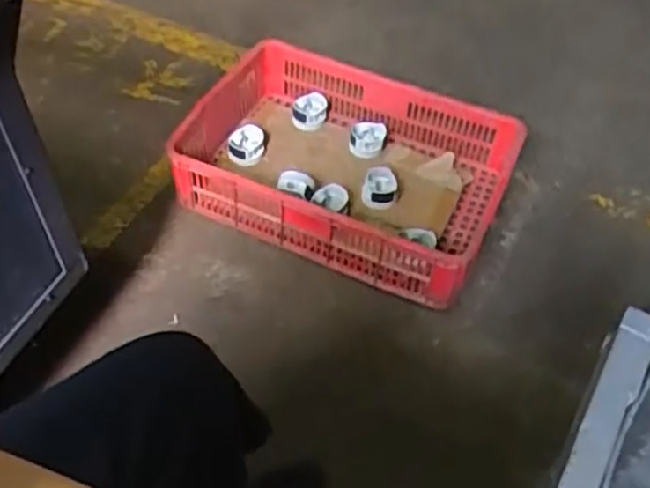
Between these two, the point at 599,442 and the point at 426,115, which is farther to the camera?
the point at 426,115

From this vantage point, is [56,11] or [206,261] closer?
[206,261]

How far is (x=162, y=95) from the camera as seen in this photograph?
157.3cm

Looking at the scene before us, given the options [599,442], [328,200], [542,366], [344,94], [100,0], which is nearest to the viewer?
[599,442]

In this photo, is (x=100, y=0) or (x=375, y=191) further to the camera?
(x=100, y=0)

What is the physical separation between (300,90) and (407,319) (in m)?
0.61

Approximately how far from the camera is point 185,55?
1651mm

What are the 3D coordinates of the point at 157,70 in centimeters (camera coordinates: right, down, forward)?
(-38.6, -40.1, 158.6)

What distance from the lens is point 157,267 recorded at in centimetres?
125.4

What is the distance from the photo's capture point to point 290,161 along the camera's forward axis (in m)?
1.48

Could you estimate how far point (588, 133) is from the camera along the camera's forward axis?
1.85 meters

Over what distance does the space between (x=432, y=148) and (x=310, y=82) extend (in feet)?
1.03

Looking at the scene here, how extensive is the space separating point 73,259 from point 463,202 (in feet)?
2.57

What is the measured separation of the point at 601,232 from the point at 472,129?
0.34 m

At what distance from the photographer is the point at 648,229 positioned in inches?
54.84

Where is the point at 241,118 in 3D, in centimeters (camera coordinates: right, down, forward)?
(-18.5, -27.9, 153.2)

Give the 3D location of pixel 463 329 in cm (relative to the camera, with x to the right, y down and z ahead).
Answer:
(25.7, 15.7, 127.4)

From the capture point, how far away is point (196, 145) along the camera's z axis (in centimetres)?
137.1

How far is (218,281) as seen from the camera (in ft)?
4.23

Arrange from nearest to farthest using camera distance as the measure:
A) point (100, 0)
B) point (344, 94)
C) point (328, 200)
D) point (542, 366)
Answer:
point (542, 366) → point (328, 200) → point (344, 94) → point (100, 0)

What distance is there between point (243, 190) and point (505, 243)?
1.759 ft

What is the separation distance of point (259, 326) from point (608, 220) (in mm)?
747

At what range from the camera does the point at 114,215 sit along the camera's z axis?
50.81 inches
